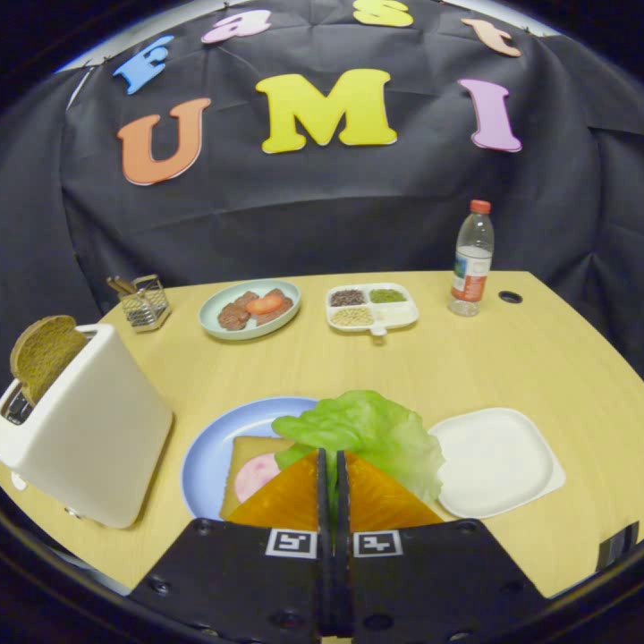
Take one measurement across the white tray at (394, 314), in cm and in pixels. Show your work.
Real span: about 16.7 cm
Edge pixels: (326, 309), (418, 309)
Span in the image = 418 - 326 = 92 px
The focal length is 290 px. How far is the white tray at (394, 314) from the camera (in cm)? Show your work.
Depth = focal length * real span / span in the image = 290 * 16.7 / 92 = 52.6 cm
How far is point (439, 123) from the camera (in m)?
0.551
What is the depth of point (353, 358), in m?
0.426
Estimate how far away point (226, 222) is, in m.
0.693
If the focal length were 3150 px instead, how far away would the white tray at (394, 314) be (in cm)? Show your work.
Depth = focal length * real span / span in the image = 3150 * 16.7 / 92 = 571.8 cm
